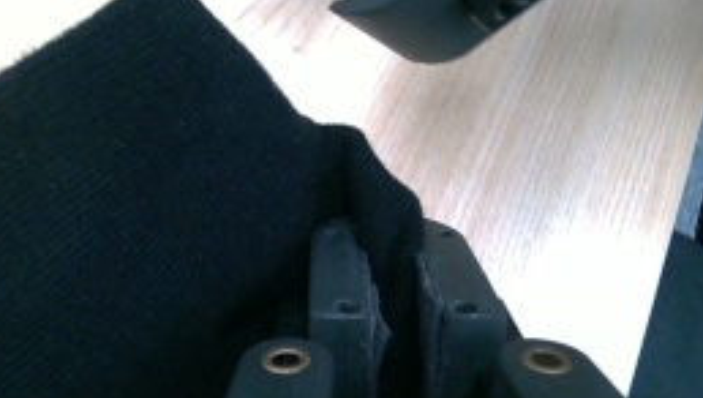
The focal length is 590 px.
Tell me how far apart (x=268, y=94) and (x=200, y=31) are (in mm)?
13

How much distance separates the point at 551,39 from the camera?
0.563ft

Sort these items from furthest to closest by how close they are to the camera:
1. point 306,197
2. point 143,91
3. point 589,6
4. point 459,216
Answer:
1. point 589,6
2. point 459,216
3. point 306,197
4. point 143,91

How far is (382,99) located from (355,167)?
57 mm

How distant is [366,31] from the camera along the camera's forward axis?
10.0 cm

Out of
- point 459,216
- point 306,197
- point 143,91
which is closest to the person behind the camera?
point 143,91

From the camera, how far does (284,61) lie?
144 millimetres

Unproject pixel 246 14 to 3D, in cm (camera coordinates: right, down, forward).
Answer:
(-2.6, -4.4, 14.5)

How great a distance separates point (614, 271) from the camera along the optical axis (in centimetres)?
15.3

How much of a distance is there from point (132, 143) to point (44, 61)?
0.044 ft

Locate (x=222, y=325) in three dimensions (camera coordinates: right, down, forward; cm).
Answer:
(-1.9, 1.9, 8.5)

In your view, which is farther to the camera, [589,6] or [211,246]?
[589,6]

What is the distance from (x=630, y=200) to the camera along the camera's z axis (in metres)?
0.16

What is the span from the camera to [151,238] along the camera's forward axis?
0.253 ft

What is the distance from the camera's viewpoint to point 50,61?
0.220 feet

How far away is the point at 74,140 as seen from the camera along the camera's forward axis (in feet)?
0.23

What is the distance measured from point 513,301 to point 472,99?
53 mm

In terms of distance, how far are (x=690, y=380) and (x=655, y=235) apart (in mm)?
95

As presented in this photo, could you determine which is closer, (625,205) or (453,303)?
(453,303)

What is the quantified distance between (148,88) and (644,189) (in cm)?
14.0

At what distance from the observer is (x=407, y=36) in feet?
0.32

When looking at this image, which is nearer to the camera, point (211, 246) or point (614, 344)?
point (211, 246)

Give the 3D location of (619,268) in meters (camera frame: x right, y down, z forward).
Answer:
(0.069, 0.018, 0.154)
